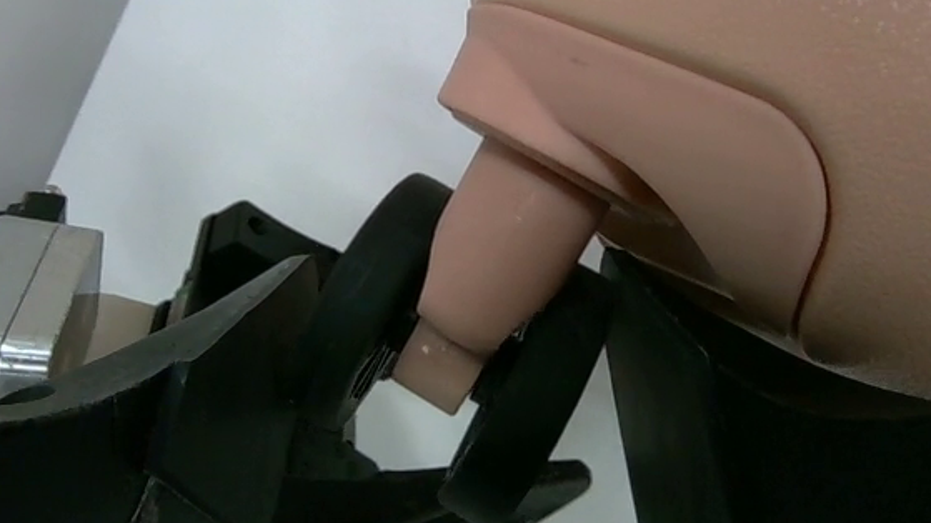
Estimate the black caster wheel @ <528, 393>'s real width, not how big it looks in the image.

0.017 m

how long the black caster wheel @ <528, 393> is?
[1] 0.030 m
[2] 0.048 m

[2] 0.048 m

